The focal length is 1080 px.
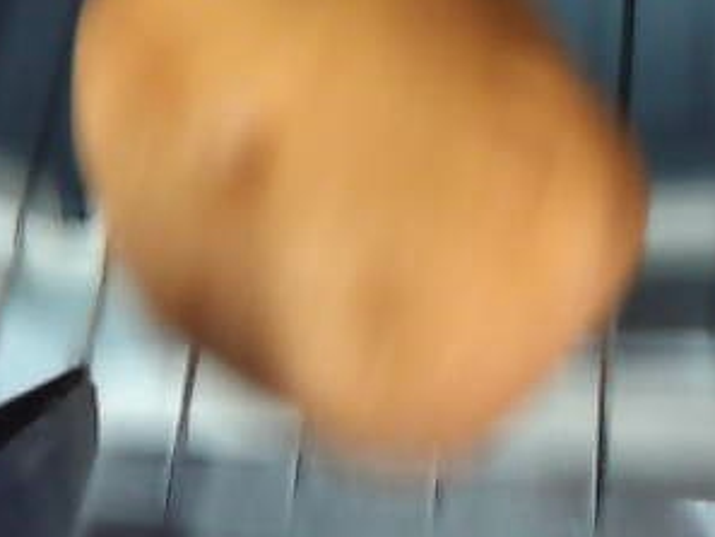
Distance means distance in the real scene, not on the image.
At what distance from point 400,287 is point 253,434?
17.2cm

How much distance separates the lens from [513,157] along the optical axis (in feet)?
0.336

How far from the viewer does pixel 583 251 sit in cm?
10.6

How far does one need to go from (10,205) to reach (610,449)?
0.130 m

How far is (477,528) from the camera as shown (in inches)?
9.17

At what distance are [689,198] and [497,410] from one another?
0.128m

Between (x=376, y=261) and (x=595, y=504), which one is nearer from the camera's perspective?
(x=376, y=261)

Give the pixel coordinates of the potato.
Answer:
(355,155)

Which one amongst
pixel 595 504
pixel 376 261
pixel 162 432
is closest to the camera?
pixel 376 261

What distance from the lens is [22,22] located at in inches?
9.07

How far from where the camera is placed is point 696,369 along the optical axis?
21.9cm

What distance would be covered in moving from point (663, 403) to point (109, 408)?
0.128 metres

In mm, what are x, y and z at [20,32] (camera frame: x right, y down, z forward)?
(-68, -49, 229)

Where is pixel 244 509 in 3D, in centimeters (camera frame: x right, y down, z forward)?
(-2.6, 5.6, 26.3)

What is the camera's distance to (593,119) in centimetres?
10.9

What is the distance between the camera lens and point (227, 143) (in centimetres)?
10.7

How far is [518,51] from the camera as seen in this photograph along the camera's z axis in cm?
10.6

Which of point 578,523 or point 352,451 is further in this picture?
point 578,523
